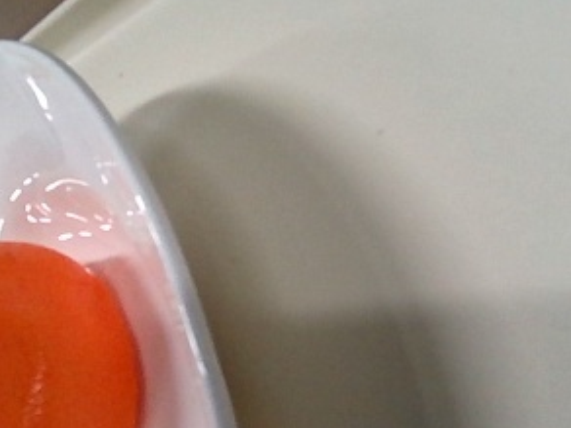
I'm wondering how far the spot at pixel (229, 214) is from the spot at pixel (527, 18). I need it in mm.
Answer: 86 mm
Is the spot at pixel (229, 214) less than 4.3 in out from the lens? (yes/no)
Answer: no
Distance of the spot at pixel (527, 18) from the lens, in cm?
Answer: 12.7 cm
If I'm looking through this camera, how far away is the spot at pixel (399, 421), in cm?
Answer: 14.1 cm
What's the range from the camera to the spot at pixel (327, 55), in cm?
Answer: 16.4 cm
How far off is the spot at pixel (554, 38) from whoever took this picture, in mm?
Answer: 123 mm
